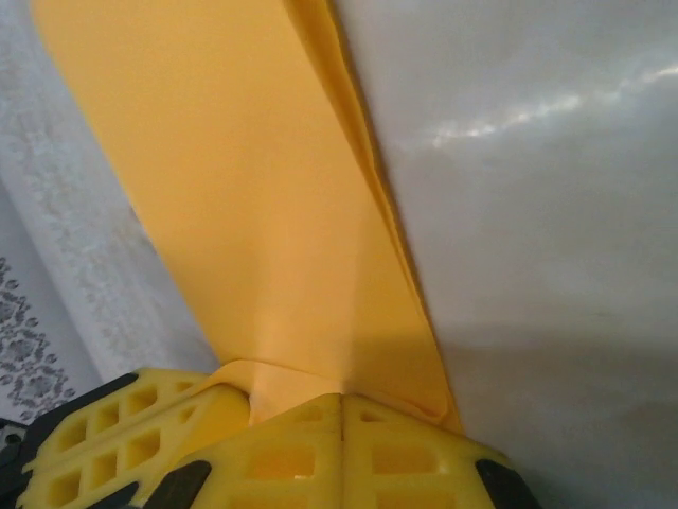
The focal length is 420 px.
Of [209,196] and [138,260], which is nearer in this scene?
[209,196]

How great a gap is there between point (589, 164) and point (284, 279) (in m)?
0.06

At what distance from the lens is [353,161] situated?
6.0cm

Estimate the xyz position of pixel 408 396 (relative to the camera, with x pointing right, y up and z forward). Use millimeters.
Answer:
(13, -25, 76)

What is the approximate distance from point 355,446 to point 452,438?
0.055 ft

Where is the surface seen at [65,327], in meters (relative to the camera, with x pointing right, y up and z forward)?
(-0.401, -0.099, 0.604)

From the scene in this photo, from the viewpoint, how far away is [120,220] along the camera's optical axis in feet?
0.58

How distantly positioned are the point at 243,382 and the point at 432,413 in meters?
0.07

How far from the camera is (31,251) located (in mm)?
580

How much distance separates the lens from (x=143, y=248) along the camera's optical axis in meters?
0.17

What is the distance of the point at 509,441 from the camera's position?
63 millimetres

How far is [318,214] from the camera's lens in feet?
0.23

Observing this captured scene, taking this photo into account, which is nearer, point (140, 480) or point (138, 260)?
point (140, 480)

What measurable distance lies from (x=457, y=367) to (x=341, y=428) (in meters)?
0.02

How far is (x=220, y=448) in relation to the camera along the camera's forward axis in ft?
0.22

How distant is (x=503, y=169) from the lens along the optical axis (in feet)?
0.15

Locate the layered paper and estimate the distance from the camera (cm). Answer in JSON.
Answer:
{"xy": [245, 191], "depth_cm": 8.2}

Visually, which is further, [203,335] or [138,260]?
[138,260]
